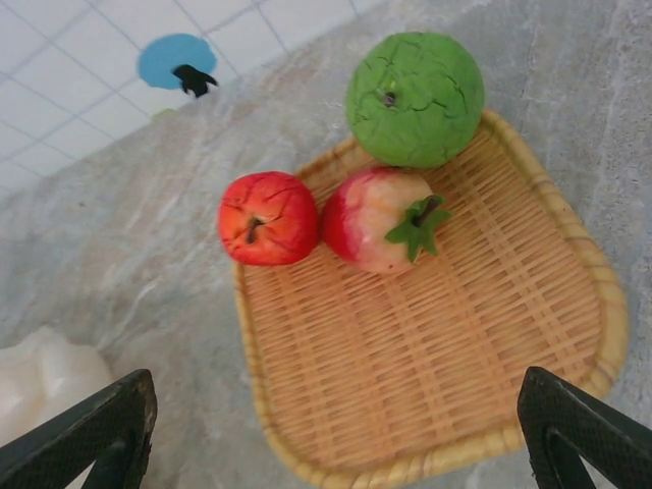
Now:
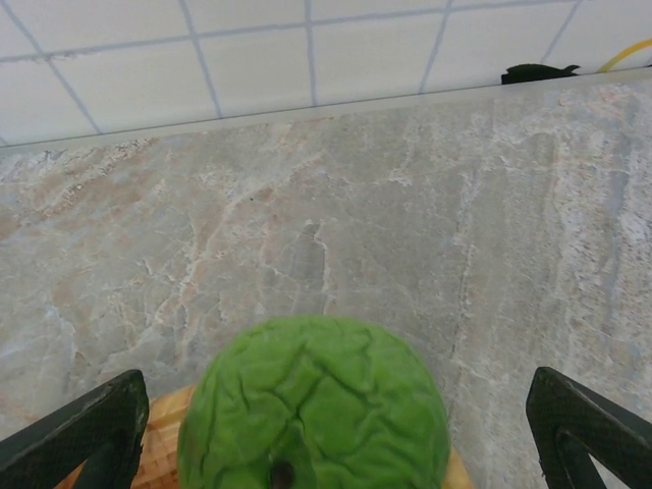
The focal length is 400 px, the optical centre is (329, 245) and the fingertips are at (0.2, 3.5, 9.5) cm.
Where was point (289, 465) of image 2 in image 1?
[392, 92]
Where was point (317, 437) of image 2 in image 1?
[401, 67]
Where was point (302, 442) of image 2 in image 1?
[394, 72]
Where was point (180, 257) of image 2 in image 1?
[343, 93]
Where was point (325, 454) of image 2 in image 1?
[404, 72]
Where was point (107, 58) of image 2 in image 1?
out of view
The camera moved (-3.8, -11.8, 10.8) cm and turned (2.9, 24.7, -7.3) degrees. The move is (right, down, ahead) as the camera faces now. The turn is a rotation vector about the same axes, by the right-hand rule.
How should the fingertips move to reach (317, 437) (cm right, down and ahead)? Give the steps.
In image 1: (401, 67)
Lens distortion: small
With the camera's turn undone = (401, 67) rotated by (-2.9, -24.7, 7.3) degrees = (247, 89)
Disparity in y = 89 - 437 = -348 px
Pixels from centre = 89 - 245 = -156 px
Depth = (focal length × move down - pixels from centre × move ahead) / disparity = (400 × (-11.8) - (-156) × 10.8) / (-348) = (-4720 - (-1684.8)) / (-348) = -3035.2 / (-348) = 8.7 cm
Right of the camera = (x - centre x) × depth / focal length = (317 - 329) × 8.7 / 400 = -0.3 cm
Down from the camera = (y - centre y) × depth / focal length = (437 - 245) × 8.7 / 400 = 4.2 cm
From the fingertips = (right, down, depth) - fingertips = (-0.3, 4.2, 8.7) - (0.2, 3.5, 9.5) = (-0.5, 0.7, -0.8) cm
If I closed now, would that point be between the fingertips? yes
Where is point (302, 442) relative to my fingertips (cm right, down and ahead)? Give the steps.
In image 1: (394, 72)
Lens distortion: small
With the camera's turn undone = (394, 72) rotated by (-2.9, -24.7, 7.3) degrees = (240, 92)
Disparity in y = 92 - 442 = -350 px
Pixels from centre = 92 - 245 = -153 px
Depth = (focal length × move down - pixels from centre × move ahead) / disparity = (400 × (-11.8) - (-153) × 10.8) / (-350) = (-4720 - (-1652.4)) / (-350) = -3067.6 / (-350) = 8.8 cm
Right of the camera = (x - centre x) × depth / focal length = (302 - 329) × 8.8 / 400 = -0.6 cm
Down from the camera = (y - centre y) × depth / focal length = (442 - 245) × 8.8 / 400 = 4.3 cm
From the fingertips = (right, down, depth) - fingertips = (-0.6, 4.3, 8.8) - (0.2, 3.5, 9.5) = (-0.8, 0.8, -0.7) cm
If I closed now, would that point be between the fingertips? yes
